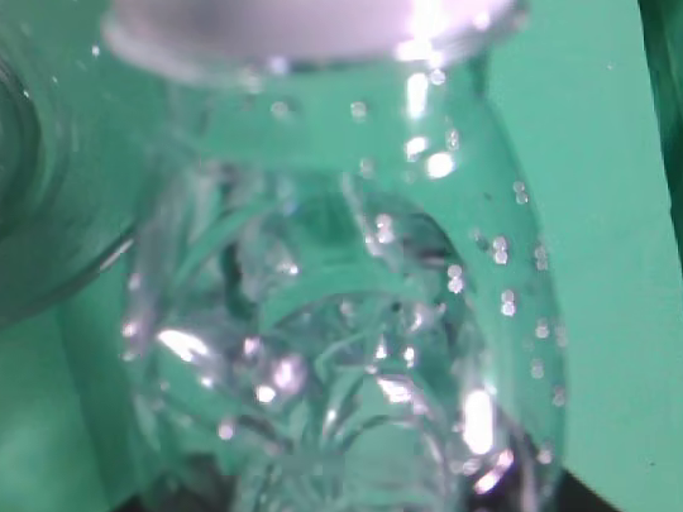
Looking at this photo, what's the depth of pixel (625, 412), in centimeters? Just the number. 33.9
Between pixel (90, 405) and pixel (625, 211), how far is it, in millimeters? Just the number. 288
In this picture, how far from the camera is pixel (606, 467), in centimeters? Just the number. 32.6
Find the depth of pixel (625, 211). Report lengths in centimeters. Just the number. 34.1
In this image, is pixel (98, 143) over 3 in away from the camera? yes
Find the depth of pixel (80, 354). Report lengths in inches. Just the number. 6.9
